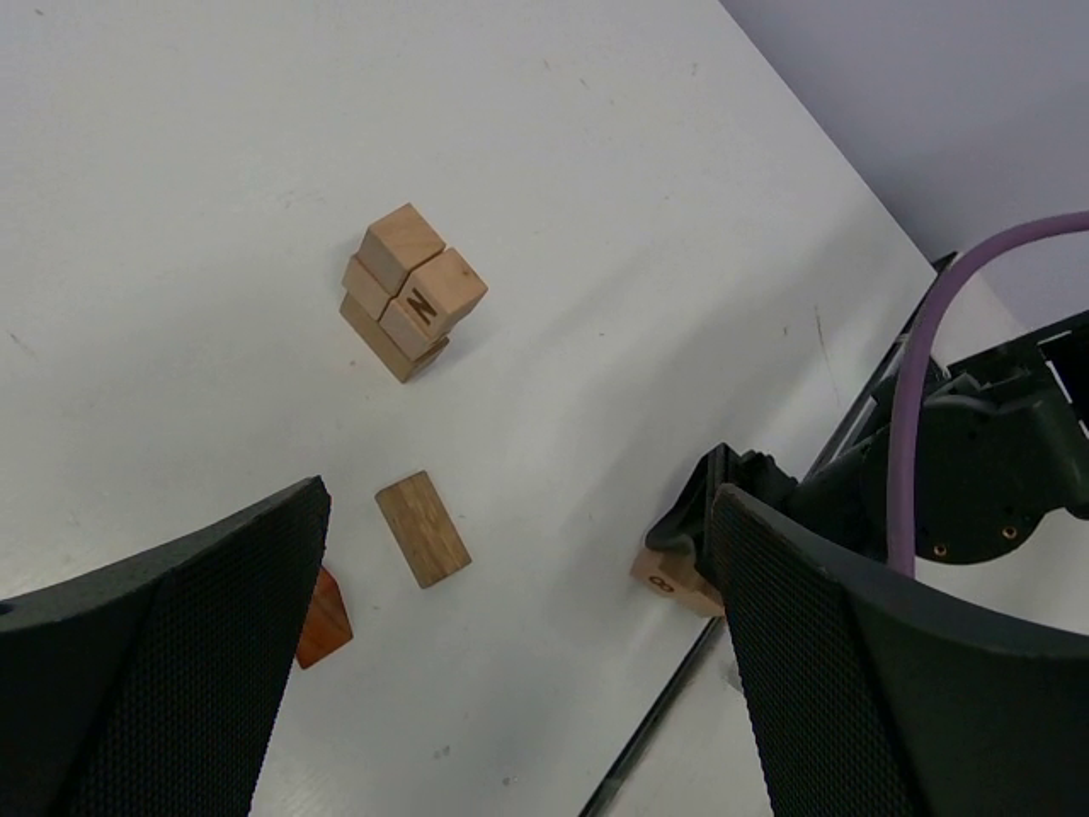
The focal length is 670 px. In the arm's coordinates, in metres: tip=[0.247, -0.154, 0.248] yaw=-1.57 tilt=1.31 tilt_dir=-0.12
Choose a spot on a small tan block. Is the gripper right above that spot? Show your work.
Small tan block: at (399, 242)
Going straight down, the gripper lands at: (344, 600)
Error right in the picture ≈ -0.008 m, after correcting for the viewing angle (in raw pixels, the point is right of the landing spot)
Error up in the picture ≈ 0.167 m
Picture right, in the arm's axes = (cos(yaw), sin(yaw)) = (cos(-1.57), sin(-1.57)) = (0.001, -1.000)
Picture up, in the arm's axes = (-sin(yaw), cos(yaw)) = (1.000, 0.001)
Move = error right × picture right + error up × picture up = -0.008 × (0.001, -1.000) + 0.167 × (1.000, 0.001) = (0.167, 0.008) m
New position = tip + move = (0.247, -0.154) + (0.167, 0.008) = (0.414, -0.146) m
Distance to move = √(0.167² + 0.008²) = 0.167 m
Lined up (within 0.02 m)? 0.167 ≥ 0.02, so no
